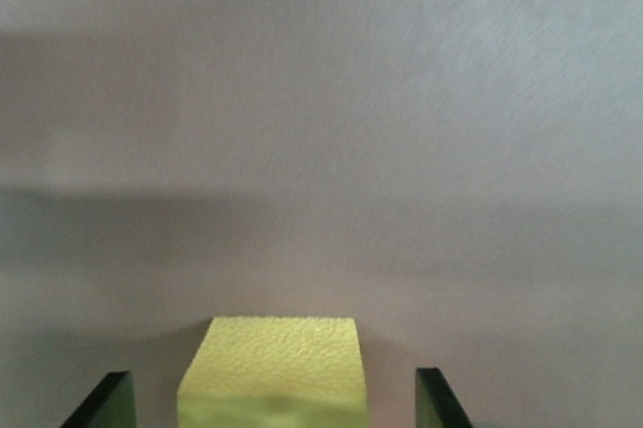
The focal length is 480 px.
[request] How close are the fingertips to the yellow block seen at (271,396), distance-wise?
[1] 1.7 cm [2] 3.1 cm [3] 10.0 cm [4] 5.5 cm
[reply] 1
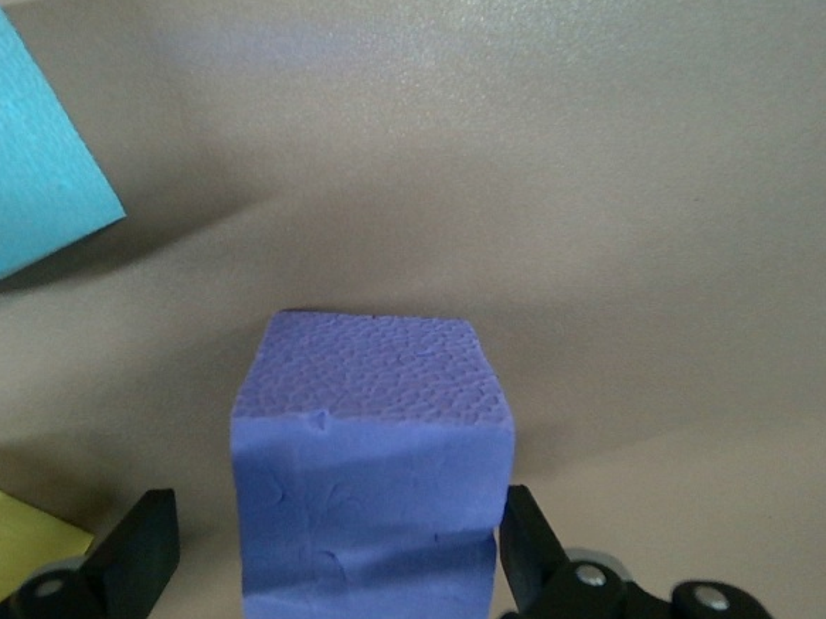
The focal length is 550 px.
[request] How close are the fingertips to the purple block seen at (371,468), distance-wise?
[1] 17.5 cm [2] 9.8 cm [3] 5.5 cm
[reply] 3
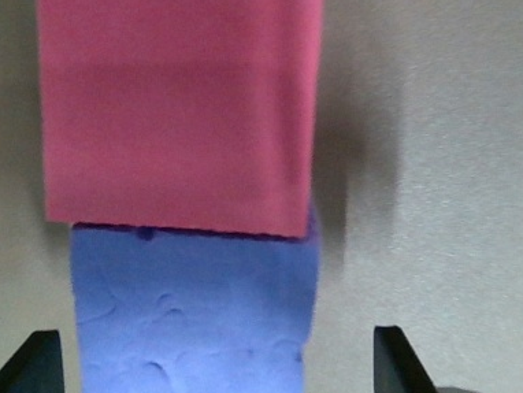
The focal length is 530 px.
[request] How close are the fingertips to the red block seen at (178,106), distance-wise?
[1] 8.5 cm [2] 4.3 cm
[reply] 1
